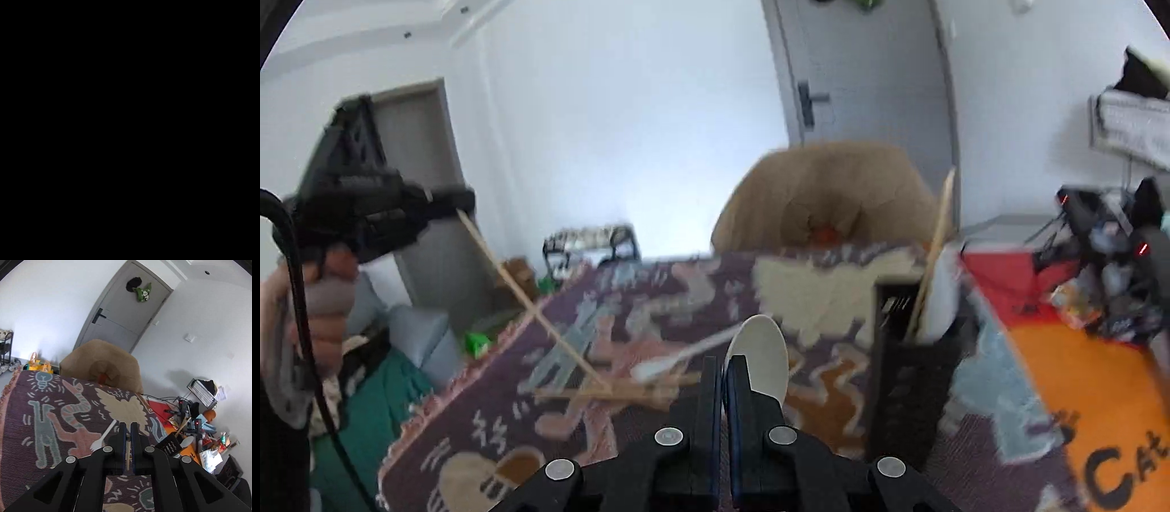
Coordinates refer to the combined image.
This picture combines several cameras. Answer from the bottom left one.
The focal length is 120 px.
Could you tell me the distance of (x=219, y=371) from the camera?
2.510ft

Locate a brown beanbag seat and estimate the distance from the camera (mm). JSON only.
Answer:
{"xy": [103, 364], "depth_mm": 762}

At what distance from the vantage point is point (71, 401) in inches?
15.92

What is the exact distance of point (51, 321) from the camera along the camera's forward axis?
116.1cm

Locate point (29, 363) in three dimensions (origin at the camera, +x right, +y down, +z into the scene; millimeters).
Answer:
(-1140, -288, 1054)

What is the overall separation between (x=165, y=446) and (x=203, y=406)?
2.157 feet

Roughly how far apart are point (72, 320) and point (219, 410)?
1859mm

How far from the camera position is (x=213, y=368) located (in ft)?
2.673

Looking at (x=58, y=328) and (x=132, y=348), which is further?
(x=132, y=348)

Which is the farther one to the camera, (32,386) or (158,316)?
(158,316)

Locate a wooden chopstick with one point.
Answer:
(127, 453)

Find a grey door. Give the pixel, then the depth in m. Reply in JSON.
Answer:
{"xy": [125, 308], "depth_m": 1.417}

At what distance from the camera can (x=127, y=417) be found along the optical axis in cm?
50.1

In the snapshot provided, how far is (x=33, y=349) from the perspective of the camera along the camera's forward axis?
1273mm

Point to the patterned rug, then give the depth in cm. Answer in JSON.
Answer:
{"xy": [49, 419], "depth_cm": 29.4}

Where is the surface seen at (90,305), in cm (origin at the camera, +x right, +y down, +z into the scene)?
(-45.4, -104.6, 124.0)

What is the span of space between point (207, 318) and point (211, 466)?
132.7 centimetres

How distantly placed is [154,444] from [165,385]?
87.1 cm

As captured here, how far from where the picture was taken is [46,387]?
0.381m

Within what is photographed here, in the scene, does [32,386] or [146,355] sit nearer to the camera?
[32,386]

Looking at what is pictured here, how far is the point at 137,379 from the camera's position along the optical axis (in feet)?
2.609
